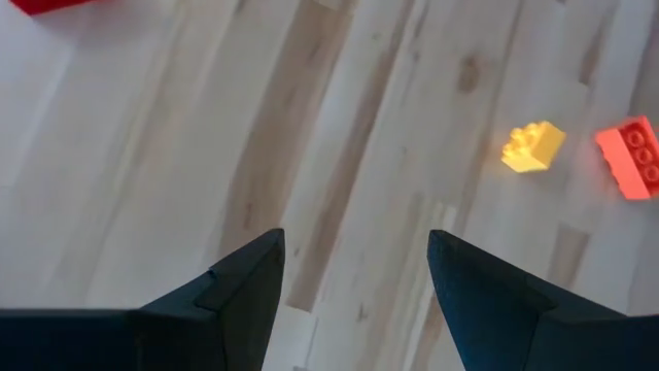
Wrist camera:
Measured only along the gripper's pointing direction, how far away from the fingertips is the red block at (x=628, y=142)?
17.5 centimeters
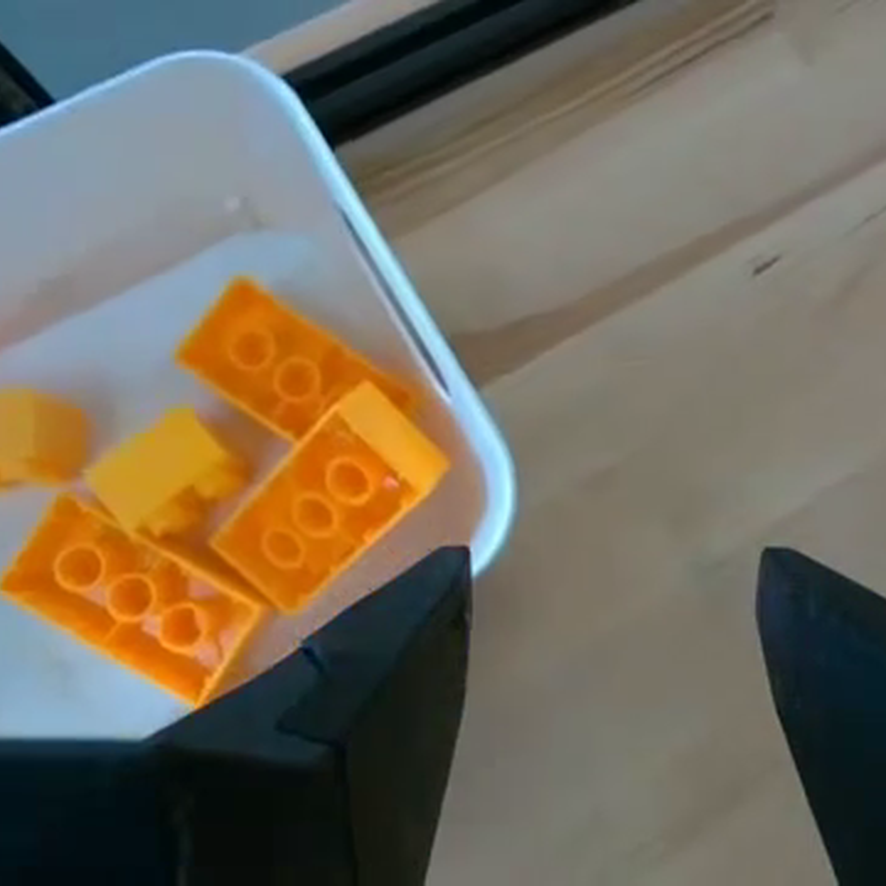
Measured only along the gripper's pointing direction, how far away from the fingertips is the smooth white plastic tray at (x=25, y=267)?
12.6 centimeters
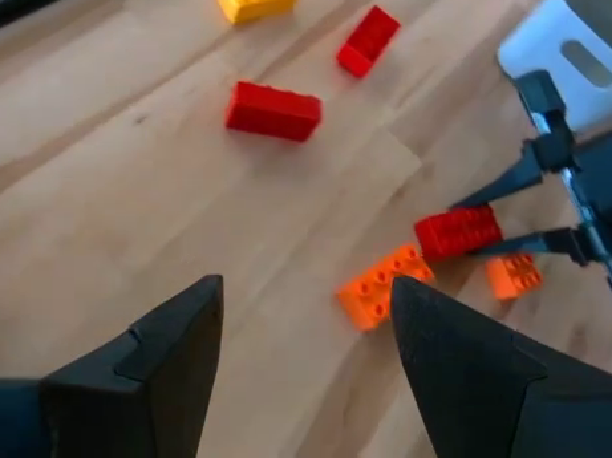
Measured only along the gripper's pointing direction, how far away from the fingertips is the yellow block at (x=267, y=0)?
28.8 centimeters
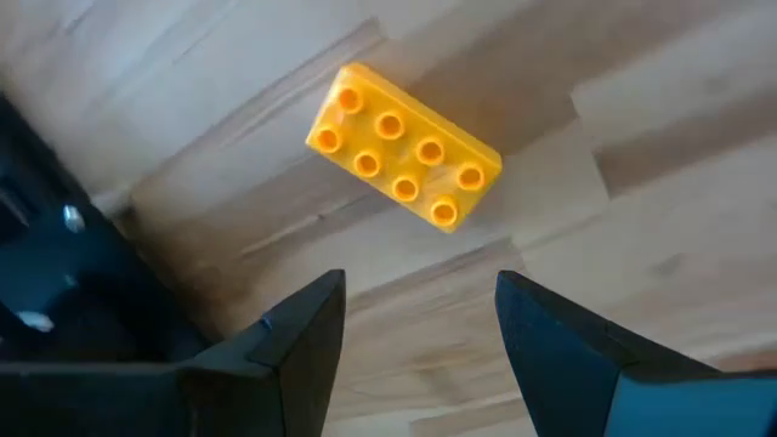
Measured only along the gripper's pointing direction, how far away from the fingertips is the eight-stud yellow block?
3.8 centimeters
